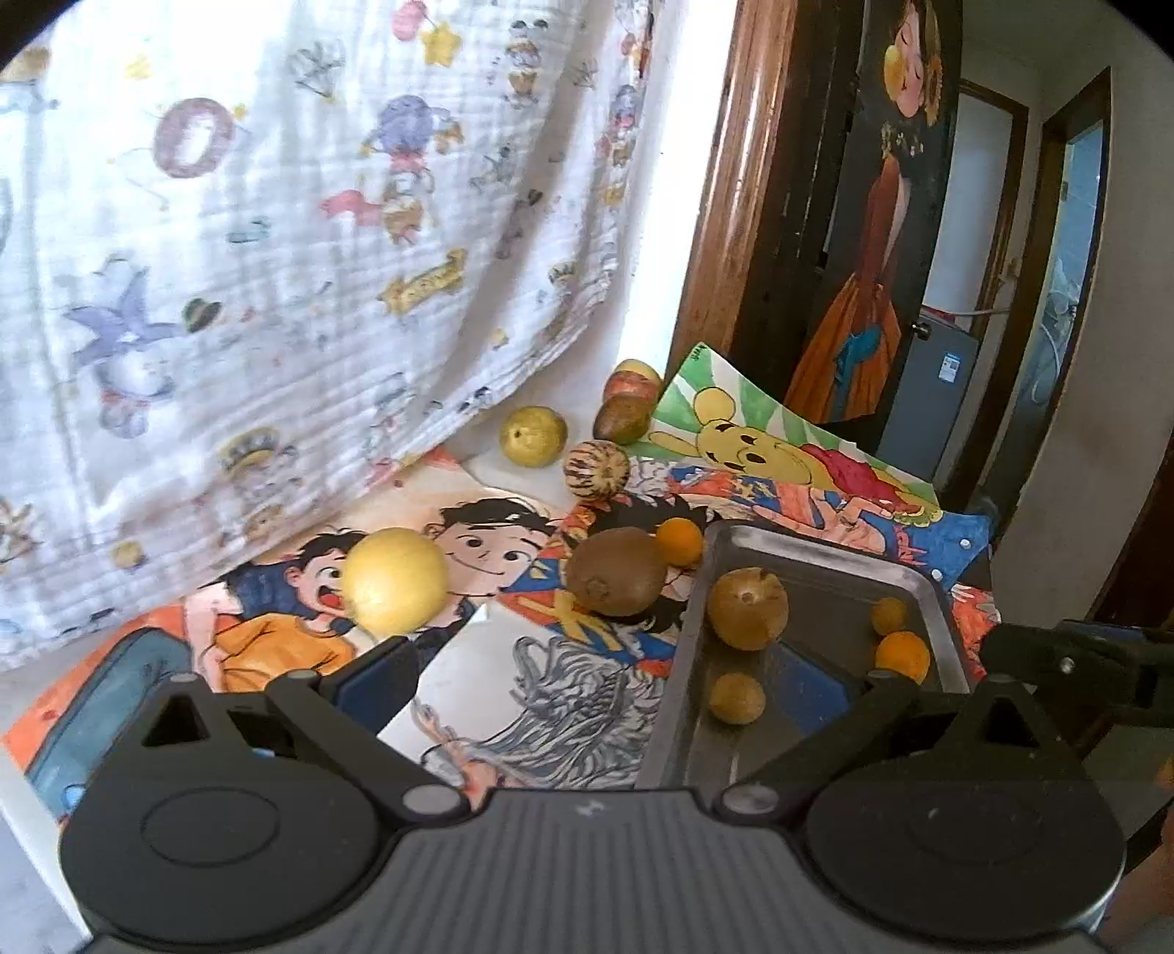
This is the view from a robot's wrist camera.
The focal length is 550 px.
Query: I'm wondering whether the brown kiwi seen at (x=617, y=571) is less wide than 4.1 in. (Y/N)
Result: Y.
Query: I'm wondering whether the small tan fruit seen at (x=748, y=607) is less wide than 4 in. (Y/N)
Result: Y.
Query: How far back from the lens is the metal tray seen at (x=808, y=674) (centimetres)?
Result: Depth: 11.3 cm.
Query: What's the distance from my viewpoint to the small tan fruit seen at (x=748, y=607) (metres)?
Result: Maybe 0.303 m.
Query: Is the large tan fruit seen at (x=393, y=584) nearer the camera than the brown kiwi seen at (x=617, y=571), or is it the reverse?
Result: The nearer one is the large tan fruit.
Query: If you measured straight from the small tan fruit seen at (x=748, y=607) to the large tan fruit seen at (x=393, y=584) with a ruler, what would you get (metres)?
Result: About 0.195 m apart.
